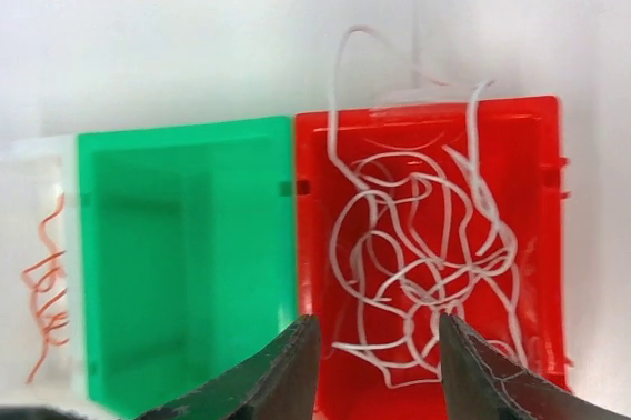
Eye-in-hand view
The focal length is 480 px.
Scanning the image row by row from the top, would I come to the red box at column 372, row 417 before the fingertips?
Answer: no
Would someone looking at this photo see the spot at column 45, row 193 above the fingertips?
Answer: yes
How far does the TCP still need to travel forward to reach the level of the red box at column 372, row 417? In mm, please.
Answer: 22 mm
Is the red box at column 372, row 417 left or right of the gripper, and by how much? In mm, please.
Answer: 3 mm to the left
